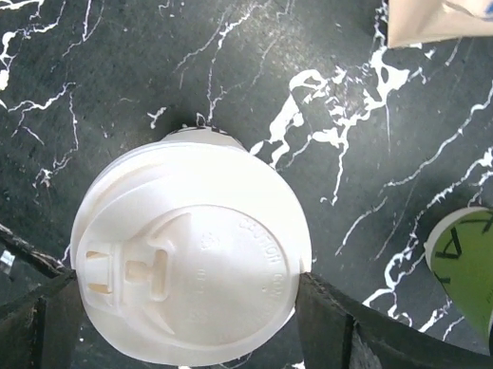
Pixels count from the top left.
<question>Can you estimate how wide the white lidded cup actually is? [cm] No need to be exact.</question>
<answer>8</answer>
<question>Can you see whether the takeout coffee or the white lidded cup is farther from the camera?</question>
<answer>takeout coffee</answer>
